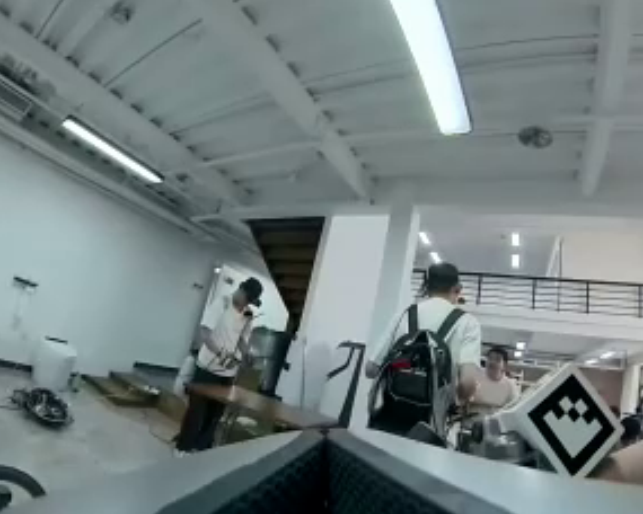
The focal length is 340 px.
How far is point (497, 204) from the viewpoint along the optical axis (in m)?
2.78

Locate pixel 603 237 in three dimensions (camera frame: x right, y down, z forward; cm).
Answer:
(656.9, -49.0, 659.0)

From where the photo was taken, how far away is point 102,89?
8.947 feet

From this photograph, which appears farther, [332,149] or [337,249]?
[337,249]

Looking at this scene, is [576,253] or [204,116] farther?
[576,253]

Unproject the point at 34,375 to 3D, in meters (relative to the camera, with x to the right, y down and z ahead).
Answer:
(-3.426, 1.394, 3.219)

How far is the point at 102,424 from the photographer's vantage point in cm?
278.9

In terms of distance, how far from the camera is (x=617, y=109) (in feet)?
5.20

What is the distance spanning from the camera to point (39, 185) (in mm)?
3562

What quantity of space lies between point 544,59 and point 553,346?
8012 millimetres

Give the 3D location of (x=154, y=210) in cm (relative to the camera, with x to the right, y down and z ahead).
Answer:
(-244.0, -68.7, 466.9)

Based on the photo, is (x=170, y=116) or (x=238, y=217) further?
(x=238, y=217)

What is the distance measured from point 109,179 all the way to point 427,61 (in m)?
4.22

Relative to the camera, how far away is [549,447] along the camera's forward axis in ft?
0.54

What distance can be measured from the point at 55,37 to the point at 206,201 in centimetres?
278.2

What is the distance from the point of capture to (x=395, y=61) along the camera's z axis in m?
1.99

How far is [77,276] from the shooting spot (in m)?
4.04

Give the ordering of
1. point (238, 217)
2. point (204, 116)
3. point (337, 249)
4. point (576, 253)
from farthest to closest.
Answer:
point (576, 253) → point (238, 217) → point (337, 249) → point (204, 116)

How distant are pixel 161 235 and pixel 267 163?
2.55 metres

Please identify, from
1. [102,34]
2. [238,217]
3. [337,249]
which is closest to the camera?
[102,34]

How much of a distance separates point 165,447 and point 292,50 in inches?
138.96

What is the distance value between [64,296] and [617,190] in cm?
618.0

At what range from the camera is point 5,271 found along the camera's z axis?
324.3 centimetres
